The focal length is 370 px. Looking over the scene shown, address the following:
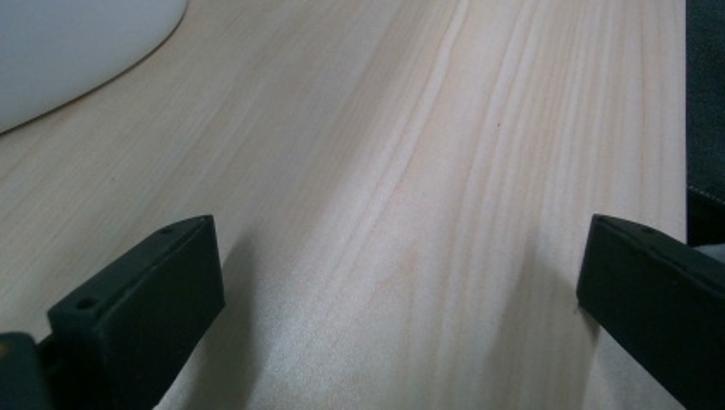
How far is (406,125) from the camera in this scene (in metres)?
0.124

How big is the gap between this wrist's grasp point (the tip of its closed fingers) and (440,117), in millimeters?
43

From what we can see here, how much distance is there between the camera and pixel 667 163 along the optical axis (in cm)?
11.8

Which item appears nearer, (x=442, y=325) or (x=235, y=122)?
(x=442, y=325)

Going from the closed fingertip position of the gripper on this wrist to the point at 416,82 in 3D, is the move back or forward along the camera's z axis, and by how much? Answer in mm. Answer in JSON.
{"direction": "forward", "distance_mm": 19}

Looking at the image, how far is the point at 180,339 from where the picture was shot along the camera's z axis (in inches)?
2.67

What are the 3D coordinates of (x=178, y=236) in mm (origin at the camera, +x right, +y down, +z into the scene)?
(-35, 6, 70)

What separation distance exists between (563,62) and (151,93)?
150 millimetres

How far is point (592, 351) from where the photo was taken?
9.2cm

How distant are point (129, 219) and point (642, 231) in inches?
4.95

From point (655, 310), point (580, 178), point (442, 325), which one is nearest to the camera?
point (655, 310)

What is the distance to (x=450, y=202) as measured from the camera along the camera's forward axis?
0.364 ft

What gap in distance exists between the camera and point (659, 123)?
4.92 inches

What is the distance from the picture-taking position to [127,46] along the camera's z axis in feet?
0.424

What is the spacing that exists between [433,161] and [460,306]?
45 mm

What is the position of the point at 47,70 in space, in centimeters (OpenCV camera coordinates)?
(-9.9, -4.2, 11.6)

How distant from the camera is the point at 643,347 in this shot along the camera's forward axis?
64 mm

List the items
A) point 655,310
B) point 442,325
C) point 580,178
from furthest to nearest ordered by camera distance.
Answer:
1. point 580,178
2. point 442,325
3. point 655,310

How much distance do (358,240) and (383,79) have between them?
0.204 feet

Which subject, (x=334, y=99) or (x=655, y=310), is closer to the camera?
(x=655, y=310)

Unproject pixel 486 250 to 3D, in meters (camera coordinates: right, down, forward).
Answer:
(0.035, 0.013, 0.104)

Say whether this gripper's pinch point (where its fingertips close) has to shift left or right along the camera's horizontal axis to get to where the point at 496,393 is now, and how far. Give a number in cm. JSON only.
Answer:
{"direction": "right", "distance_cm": 2.2}

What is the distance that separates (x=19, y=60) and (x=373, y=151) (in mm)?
108

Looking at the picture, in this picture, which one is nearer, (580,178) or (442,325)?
(442,325)

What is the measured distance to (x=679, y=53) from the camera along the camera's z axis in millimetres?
140

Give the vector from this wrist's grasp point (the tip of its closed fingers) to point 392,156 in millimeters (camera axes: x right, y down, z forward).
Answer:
(0, -23, 4)

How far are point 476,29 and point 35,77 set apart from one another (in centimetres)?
15.2
